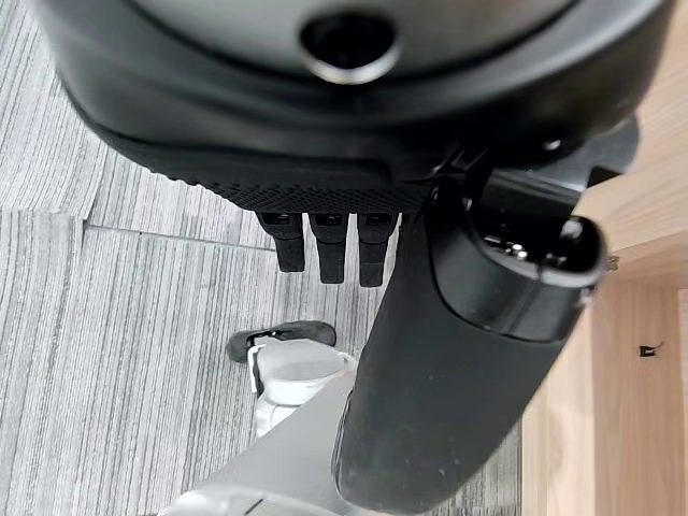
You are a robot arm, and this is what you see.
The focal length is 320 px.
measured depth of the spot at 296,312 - 58 centimeters.
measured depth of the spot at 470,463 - 7 centimeters.
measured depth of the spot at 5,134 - 53 centimeters.
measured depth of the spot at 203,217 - 57 centimeters.
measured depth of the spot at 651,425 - 61 centimeters.
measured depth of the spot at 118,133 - 5 centimeters.
